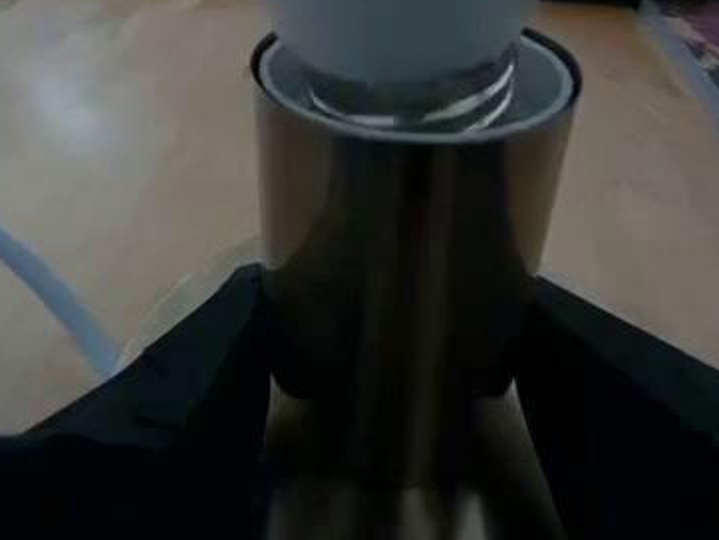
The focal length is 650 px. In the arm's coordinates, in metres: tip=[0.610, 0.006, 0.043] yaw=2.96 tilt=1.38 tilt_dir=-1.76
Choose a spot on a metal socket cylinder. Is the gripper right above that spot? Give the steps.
Metal socket cylinder: at (410, 245)
Where the gripper would land: (379, 424)
Error right in the picture ≈ -0.002 m
Error up in the picture ≈ -0.026 m, ignoring height (the point only appears above the landing spot because of the viewpoint)
Picture right, in the arm's axes = (cos(yaw), sin(yaw)) = (cos(2.96), sin(2.96)) = (-0.984, 0.181)
Picture up, in the arm's axes = (-sin(yaw), cos(yaw)) = (-0.181, -0.984)
Move = error right × picture right + error up × picture up = -0.002 × (-0.984, 0.181) + (-0.026) × (-0.181, -0.984) = (0.007, 0.025) m
Target = tip + move = (0.610, 0.006) + (0.007, 0.025) = (0.617, 0.031) m
Distance to move = √(0.007² + 0.025²) = 0.026 m
Lined up (within 0.02 m)? 0.026 ≥ 0.02, so no
